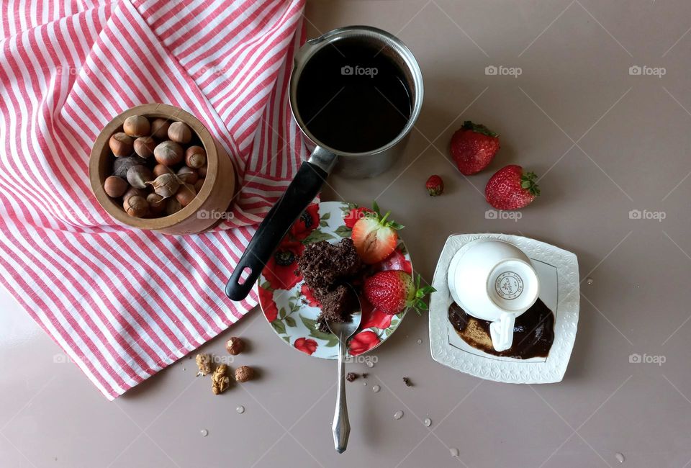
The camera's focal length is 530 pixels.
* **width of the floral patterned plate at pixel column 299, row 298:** 0.134 meters.
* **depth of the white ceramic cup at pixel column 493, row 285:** 0.408 meters.
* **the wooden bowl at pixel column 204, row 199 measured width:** 0.111 meters.
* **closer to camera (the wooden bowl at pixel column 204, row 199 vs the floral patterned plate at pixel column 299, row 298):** The wooden bowl.
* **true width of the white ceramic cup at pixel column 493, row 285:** 0.083 meters.
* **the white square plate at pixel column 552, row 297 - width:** 0.135 meters.
